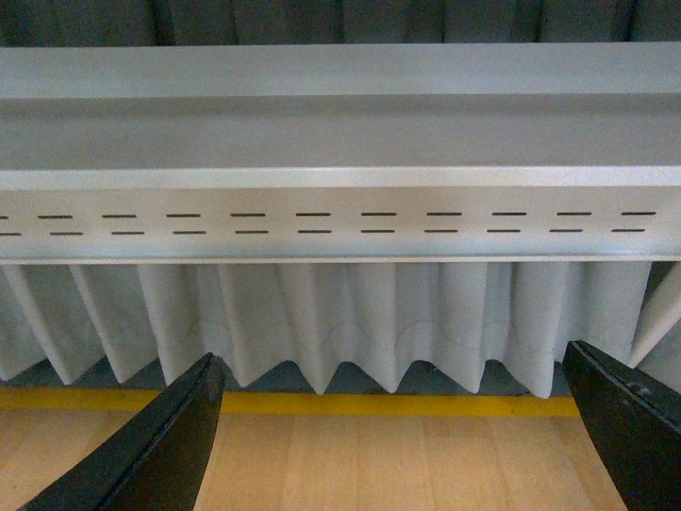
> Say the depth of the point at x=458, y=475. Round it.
Looks like 67 centimetres.
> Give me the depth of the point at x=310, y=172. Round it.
Close to 42 centimetres.
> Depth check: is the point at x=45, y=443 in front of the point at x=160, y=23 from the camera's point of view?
No.
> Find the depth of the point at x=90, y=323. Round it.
Estimated at 74 centimetres.
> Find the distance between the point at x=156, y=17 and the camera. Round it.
I'd estimate 52 centimetres.
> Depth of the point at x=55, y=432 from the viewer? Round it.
Depth: 73 centimetres.
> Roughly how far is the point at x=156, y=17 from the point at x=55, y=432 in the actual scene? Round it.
About 69 centimetres apart.
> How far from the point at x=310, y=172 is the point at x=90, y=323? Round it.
It comes to 56 centimetres.
